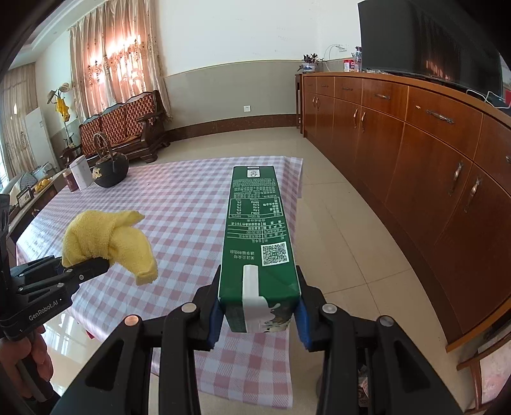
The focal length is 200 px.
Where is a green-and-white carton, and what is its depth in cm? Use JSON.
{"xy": [259, 287], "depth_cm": 8.6}
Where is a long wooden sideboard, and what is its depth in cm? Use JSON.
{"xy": [419, 175], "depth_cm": 58.3}
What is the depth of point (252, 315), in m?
0.092
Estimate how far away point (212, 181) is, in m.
0.445
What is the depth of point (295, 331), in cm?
57.6
